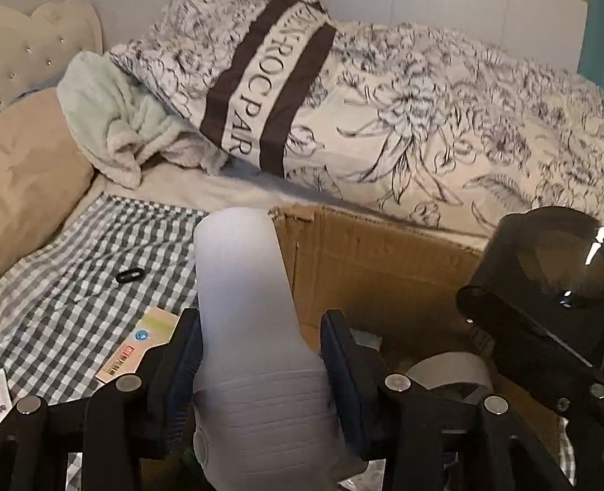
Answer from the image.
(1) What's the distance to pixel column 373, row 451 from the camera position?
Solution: ~6.9 centimetres
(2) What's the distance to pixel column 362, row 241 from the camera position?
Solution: ~27.7 centimetres
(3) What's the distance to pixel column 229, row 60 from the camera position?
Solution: ~44.8 centimetres
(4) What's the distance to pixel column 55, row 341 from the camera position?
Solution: ~29.3 centimetres
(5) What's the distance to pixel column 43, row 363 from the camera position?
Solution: ~27.0 centimetres
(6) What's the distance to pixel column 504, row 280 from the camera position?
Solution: ~10.6 centimetres
